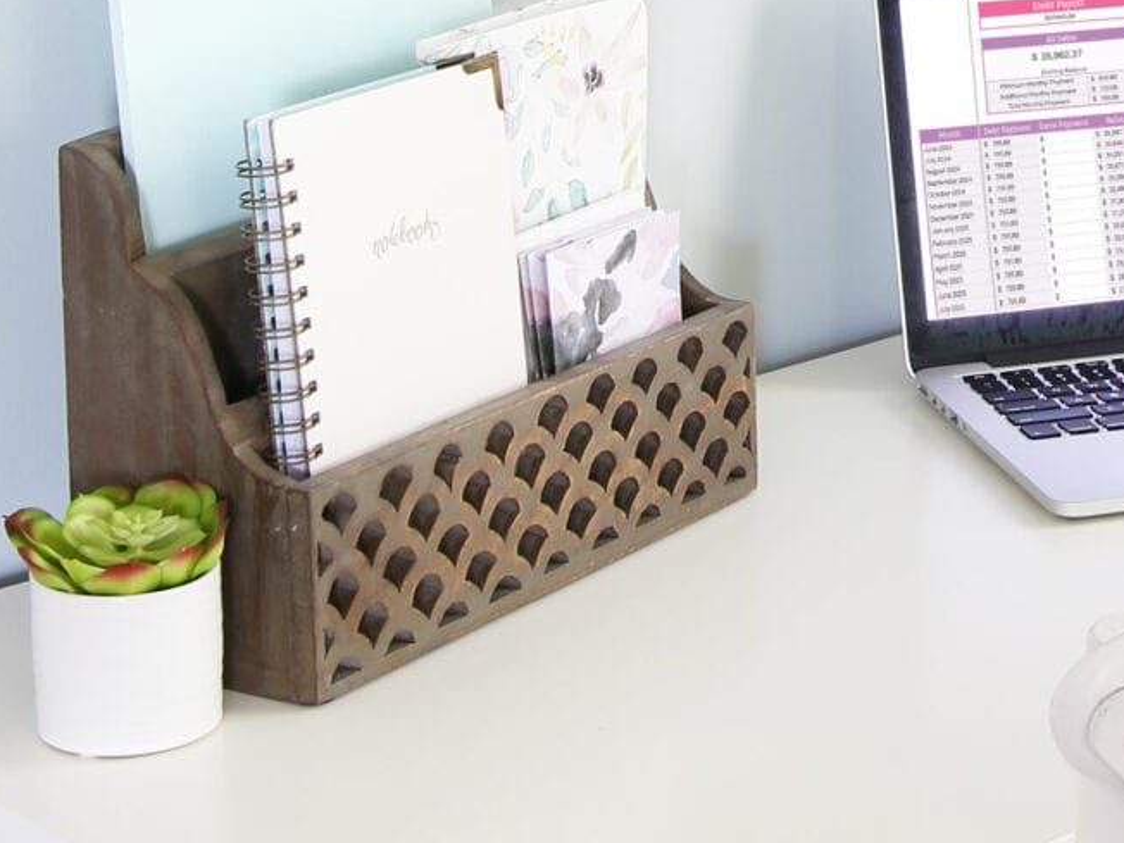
What's the end-to-end length of the spiral notebook? In metres, please.
0.18
More than 0.2m wide: is that true of the desk organizer seen at (388, 502)?
yes
Where along the depth axis is the spiral notebook, counting from the camera? In metres, please.
1.58
